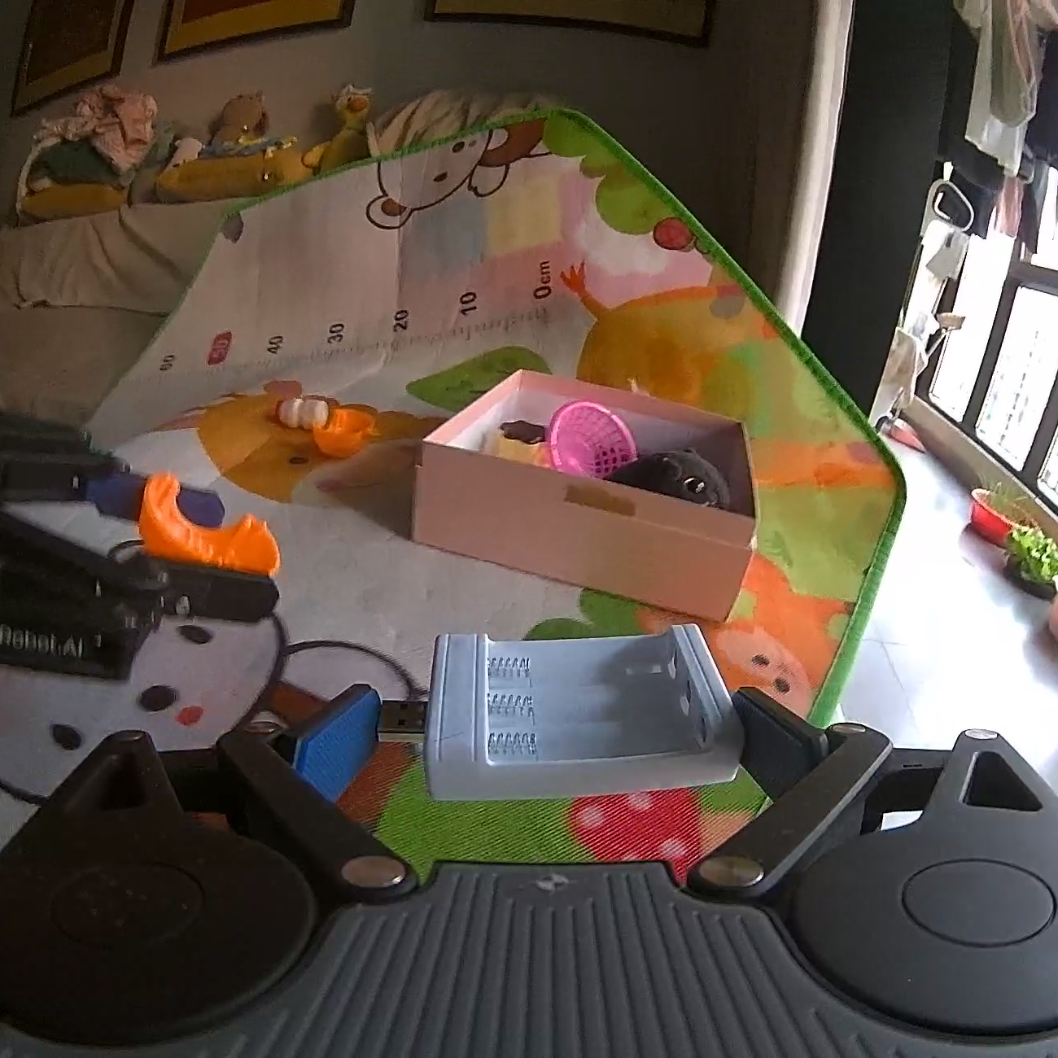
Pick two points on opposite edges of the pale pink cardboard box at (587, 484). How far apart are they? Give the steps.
True size ≈ 19.0 cm
Opposite edges: (424, 440), (755, 529)
Size in pixels = √((755 - 424)² + (529 - 440)²) = 343 px
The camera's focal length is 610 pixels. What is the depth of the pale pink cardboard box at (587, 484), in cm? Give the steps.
Depth = focal length · true size / size in pixels = 610 · 19.0 / 343 = 33.8 cm
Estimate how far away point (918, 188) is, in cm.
89.6
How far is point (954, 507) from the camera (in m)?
2.206
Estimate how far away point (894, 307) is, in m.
1.043
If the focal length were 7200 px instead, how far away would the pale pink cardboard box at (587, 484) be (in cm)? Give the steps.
Depth = focal length · true size / size in pixels = 7200 · 19.0 / 343 = 398.8 cm
